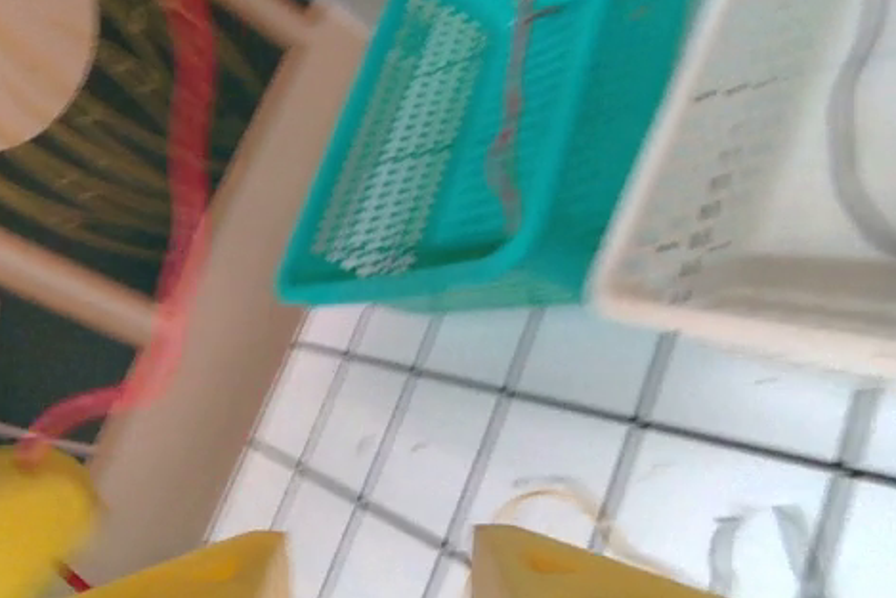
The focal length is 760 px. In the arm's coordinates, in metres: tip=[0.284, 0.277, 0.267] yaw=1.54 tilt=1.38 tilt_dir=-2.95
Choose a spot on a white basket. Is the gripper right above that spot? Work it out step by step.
White basket: pixel (732, 247)
Where the gripper would land: below the image
Offset right in the image ≈ 0.002 m
Offset up in the image ≈ 0.234 m
Image right, in the arm's axes = (cos(yaw), sin(yaw)) = (cos(1.54), sin(1.54)) = (0.031, 1.000)
Image up, in the arm's axes = (-sin(yaw), cos(yaw)) = (-1.000, 0.031)
Move = offset right × image right + offset up × image up = 0.002 × (0.031, 1.000) + 0.234 × (-1.000, 0.031) = (-0.234, 0.009) m
Target = tip + move = (0.284, 0.277) + (-0.234, 0.009) = (0.050, 0.286) m
Distance to move = √((-0.234)² + 0.009²) = 0.234 m
Lined up (within 0.02 m)? 0.234 ≥ 0.02, so no
